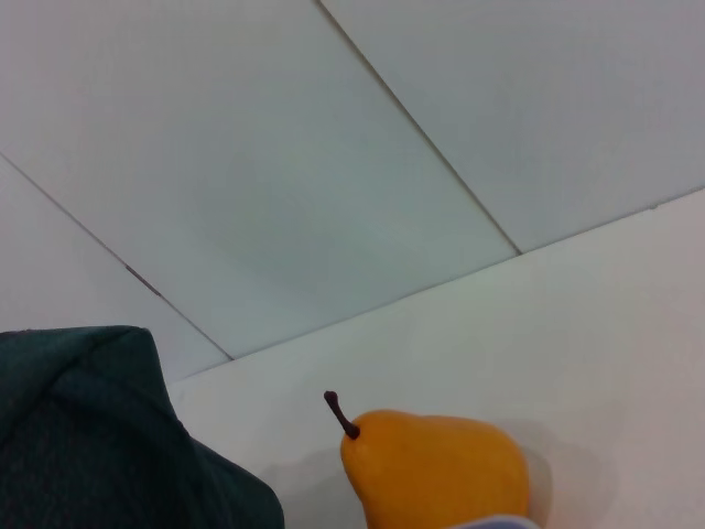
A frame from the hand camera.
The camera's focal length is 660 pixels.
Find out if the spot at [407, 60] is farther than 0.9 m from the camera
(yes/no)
no
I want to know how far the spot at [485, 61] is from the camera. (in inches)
Maybe 14.2 in.
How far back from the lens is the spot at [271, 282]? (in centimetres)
I'd say 54.8 cm.
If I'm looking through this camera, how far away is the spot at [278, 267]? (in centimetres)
The camera is 53.2 cm from the spot at [278, 267].
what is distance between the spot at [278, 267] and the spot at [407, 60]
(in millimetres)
Close to 217 mm.
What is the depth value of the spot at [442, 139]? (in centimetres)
I'd estimate 40.0 cm.
